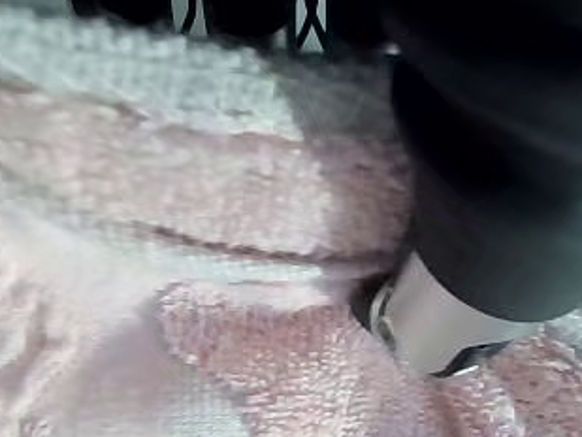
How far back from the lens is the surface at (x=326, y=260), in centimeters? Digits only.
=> 10
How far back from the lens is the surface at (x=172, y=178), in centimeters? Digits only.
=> 9
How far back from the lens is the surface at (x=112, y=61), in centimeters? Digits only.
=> 9
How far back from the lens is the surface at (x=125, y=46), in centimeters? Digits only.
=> 9
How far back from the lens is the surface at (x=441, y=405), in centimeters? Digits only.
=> 10
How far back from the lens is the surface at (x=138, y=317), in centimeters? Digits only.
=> 10
